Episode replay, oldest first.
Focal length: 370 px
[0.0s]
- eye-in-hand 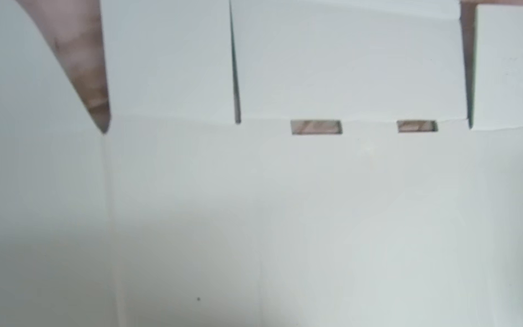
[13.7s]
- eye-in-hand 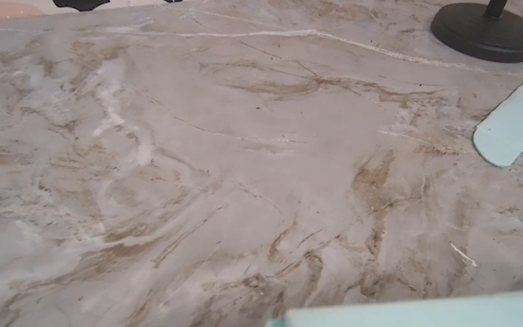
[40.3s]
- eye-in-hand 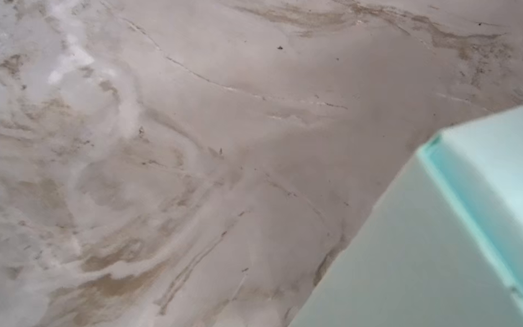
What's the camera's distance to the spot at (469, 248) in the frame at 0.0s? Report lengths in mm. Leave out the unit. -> 147
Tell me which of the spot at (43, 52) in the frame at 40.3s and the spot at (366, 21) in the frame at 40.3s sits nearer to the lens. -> spot at (43, 52) in the frame at 40.3s
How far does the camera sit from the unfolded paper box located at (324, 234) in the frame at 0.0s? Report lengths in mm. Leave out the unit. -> 126
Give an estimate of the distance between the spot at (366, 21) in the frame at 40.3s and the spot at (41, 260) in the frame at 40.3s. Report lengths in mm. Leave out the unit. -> 231
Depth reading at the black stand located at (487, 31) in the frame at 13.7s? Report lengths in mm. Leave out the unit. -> 418
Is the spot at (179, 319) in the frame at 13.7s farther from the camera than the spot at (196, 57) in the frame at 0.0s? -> Yes
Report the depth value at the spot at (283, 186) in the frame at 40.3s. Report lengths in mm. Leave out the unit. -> 176
